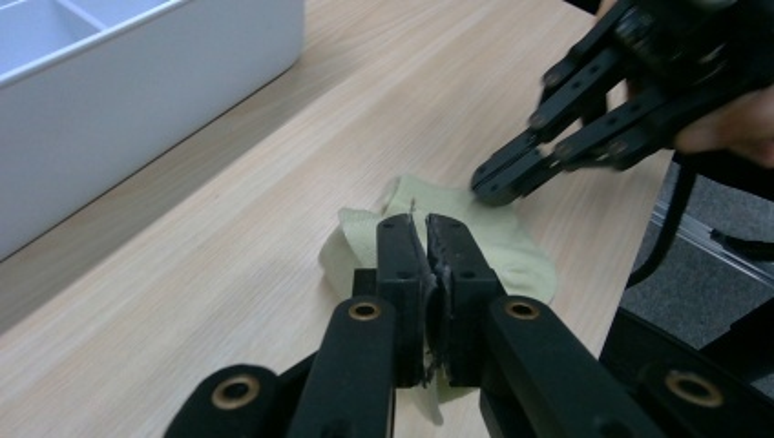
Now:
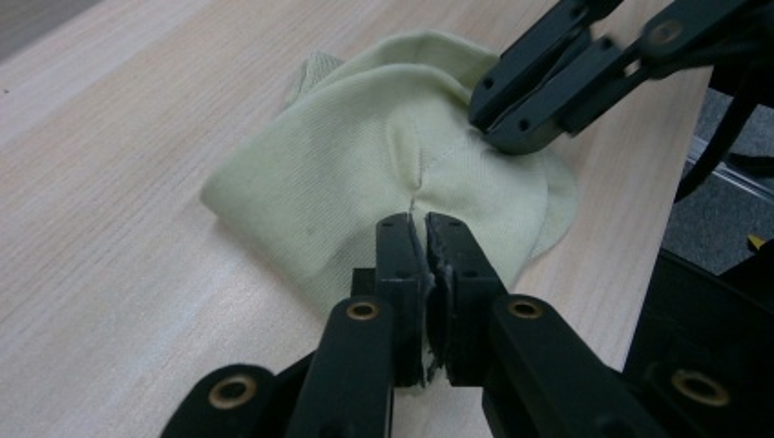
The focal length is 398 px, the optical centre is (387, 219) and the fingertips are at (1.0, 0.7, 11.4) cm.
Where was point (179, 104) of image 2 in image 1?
[314, 207]
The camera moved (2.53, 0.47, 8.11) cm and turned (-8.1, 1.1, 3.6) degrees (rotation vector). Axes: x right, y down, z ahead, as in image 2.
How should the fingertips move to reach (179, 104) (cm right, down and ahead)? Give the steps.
In image 1: (314, 207)
Lens distortion: small
With the camera's turn undone = (314, 207) rotated by (8.1, -1.1, -3.6) degrees = (303, 155)
Parallax in x = 303 - 179 = 124 px
Pixels from centre = 303 - 387 = -84 px
Depth = (focal length · move right - pixels from centre · move ahead) / parallax = (398 · 2.53 - (-84) · 8.11) / 124 = (1006.94 - (-681.24)) / 124 = 1688.18 / 124 = 13.6 cm
Right of the camera = (x - centre x) · depth / focal length = (179 - 387) · 13.6 / 398 = -7.1 cm
Down from the camera = (y - centre y) · depth / focal length = (104 - 219) · 13.6 / 398 = -3.9 cm
From the fingertips = (right, down, depth) - fingertips = (-7.1, -3.9, 13.6) - (1.0, 0.7, 11.4) = (-8.1, -4.6, 2.2) cm
Between the fingers? no
